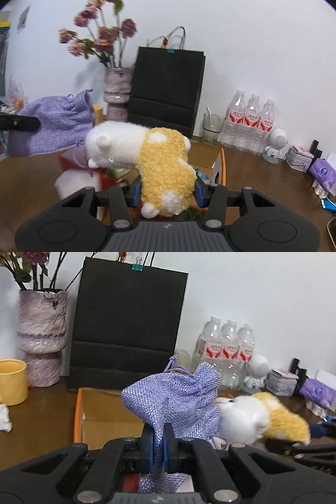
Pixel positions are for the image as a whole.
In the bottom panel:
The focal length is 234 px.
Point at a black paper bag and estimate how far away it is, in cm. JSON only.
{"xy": [128, 324], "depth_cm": 54.8}
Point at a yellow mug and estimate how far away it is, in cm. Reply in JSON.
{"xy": [6, 387], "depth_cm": 41.7}
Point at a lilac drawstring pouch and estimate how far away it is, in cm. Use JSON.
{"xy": [175, 403], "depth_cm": 14.7}
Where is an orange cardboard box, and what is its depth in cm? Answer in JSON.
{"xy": [97, 412], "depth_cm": 45.1}
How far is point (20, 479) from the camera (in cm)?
6.0
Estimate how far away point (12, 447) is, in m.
0.327
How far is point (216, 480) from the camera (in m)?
0.067
